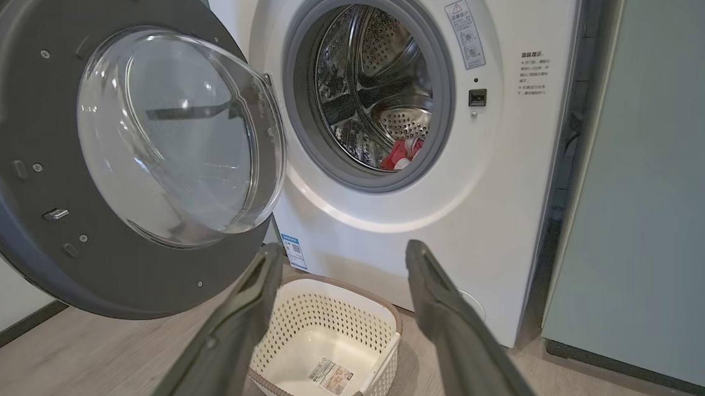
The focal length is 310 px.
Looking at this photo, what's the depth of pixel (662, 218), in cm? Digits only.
35.4
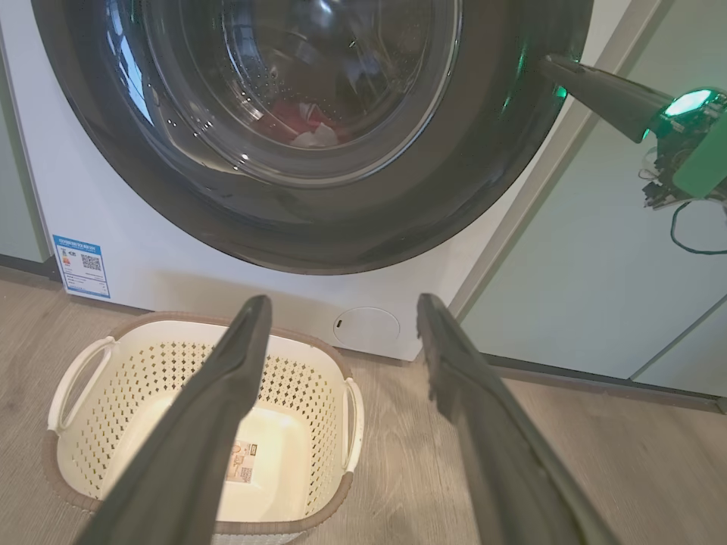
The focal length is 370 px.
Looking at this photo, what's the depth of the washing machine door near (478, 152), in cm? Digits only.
38.9
